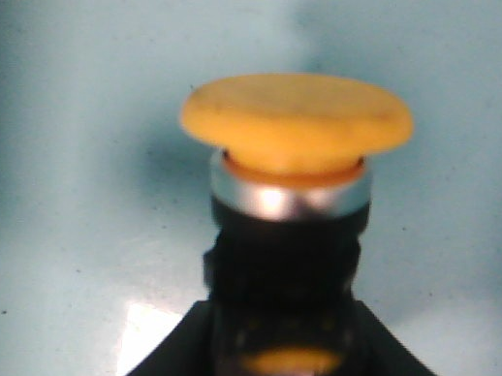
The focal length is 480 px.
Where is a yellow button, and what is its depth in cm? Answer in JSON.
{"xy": [281, 124], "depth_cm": 7.5}
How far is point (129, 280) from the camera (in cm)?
14.7
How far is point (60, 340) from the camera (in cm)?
15.2
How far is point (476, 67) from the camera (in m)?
0.13
